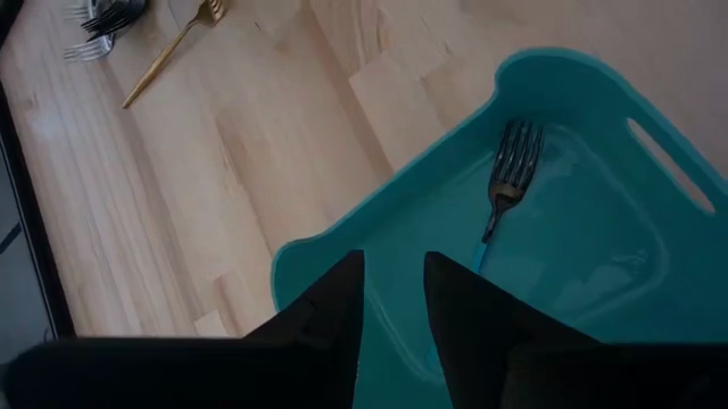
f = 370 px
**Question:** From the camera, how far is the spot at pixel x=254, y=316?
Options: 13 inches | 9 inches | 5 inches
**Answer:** 13 inches

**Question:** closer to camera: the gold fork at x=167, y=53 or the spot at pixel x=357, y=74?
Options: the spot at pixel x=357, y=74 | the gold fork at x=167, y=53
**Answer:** the spot at pixel x=357, y=74

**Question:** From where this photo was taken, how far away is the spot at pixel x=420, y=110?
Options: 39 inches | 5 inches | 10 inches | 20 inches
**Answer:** 10 inches

